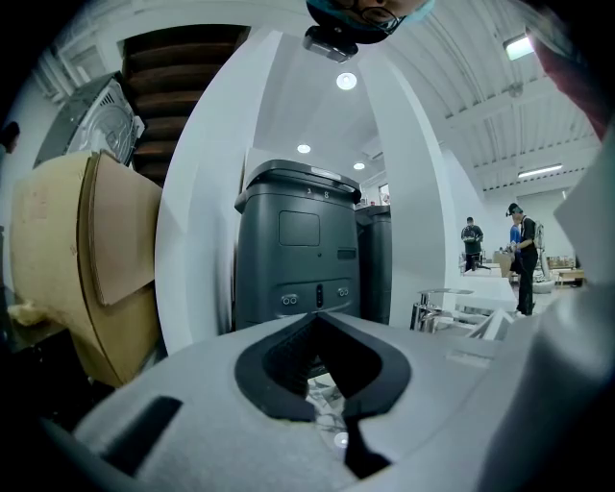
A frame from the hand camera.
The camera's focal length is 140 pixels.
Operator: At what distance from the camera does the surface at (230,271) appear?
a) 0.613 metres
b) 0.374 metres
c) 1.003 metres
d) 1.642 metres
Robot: c) 1.003 metres
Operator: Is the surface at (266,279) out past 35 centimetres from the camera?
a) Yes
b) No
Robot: a) Yes
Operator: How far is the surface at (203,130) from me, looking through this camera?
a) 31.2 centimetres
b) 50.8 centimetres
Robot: a) 31.2 centimetres
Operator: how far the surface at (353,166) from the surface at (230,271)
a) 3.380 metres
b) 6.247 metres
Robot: b) 6.247 metres
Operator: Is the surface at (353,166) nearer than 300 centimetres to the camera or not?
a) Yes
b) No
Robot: b) No
